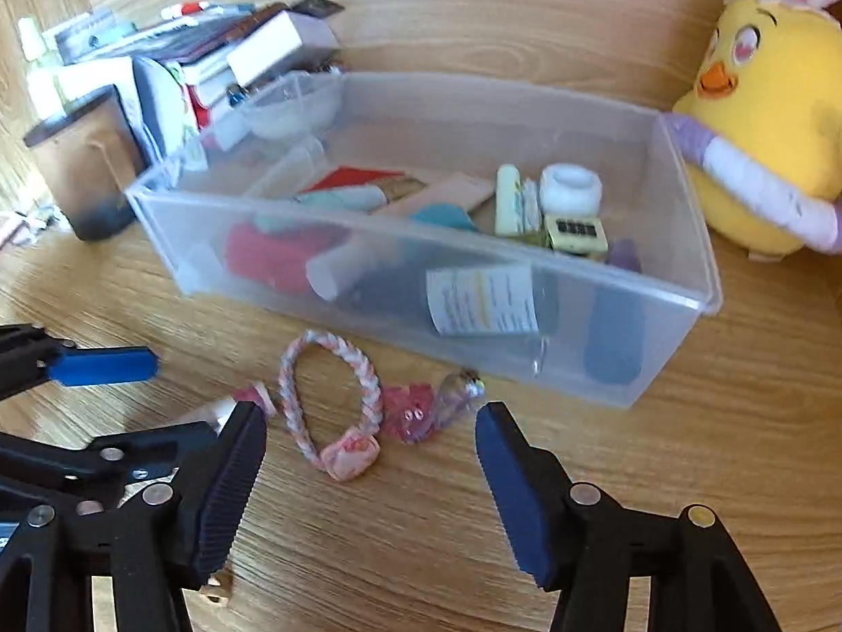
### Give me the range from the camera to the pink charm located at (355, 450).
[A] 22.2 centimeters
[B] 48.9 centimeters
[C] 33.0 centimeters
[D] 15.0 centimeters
[D]

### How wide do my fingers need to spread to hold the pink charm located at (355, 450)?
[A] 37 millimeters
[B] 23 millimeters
[B]

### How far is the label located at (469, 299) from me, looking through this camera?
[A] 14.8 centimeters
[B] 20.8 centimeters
[A]

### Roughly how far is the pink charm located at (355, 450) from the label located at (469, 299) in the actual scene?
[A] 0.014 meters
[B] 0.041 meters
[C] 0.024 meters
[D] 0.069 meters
[D]

